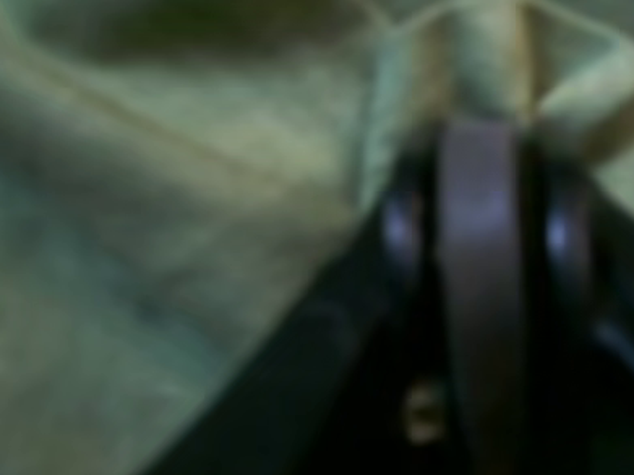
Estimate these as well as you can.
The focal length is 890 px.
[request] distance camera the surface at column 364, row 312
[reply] Maybe 8.1 centimeters.
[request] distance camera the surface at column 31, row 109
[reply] Maybe 10.9 centimeters.
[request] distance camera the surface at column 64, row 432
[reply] Maybe 11.3 centimeters.
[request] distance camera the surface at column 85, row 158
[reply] Maybe 10.8 centimeters.
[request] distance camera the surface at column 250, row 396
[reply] Maybe 7.3 centimeters.
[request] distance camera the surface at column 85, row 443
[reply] Maybe 11.2 centimeters.
